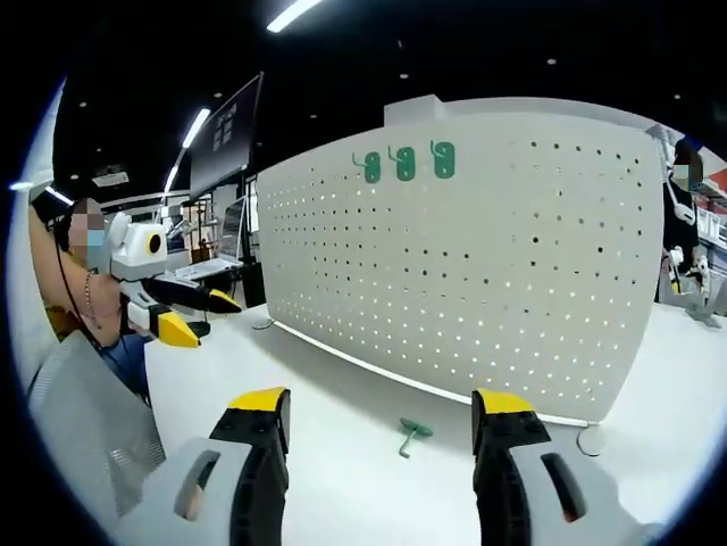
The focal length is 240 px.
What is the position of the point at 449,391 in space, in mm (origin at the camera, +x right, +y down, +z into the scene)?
(104, 162, 309)

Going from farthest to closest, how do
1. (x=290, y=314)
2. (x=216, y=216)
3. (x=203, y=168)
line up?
(x=216, y=216)
(x=203, y=168)
(x=290, y=314)

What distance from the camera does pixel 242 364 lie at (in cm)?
38.0

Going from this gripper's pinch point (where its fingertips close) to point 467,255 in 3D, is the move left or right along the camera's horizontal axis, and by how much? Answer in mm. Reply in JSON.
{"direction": "right", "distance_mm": 93}

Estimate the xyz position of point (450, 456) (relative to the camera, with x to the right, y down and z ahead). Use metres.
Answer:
(0.083, 0.199, 0.208)

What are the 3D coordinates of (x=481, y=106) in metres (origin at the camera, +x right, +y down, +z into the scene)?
(1.215, -2.022, 2.070)

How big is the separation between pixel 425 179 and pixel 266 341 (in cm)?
44.2

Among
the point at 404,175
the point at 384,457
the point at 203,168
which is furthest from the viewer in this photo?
the point at 203,168

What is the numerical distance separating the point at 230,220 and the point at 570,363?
3.729ft

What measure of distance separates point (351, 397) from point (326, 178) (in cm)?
34.0

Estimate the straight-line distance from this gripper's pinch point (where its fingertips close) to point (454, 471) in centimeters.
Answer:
17.6

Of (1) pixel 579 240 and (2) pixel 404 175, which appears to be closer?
(1) pixel 579 240

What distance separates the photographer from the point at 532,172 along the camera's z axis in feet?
0.633

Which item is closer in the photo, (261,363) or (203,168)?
(261,363)

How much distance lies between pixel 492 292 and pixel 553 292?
7.3cm

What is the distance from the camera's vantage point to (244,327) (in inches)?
21.06

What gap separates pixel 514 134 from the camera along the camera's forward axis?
0.192 meters

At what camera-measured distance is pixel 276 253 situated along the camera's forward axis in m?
0.489

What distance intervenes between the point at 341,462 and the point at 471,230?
0.297 meters

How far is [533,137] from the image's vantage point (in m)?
0.179

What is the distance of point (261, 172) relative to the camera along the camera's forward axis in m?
0.477

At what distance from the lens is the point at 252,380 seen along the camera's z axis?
34.1cm

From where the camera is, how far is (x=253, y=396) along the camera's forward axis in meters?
0.085

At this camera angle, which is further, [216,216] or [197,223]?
[216,216]

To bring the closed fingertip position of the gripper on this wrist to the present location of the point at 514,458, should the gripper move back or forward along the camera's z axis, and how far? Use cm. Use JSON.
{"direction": "back", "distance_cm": 8.2}

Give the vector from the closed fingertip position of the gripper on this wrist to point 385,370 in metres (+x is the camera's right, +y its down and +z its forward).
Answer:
(0.003, 0.091, 0.244)

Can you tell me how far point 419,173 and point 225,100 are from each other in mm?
3146
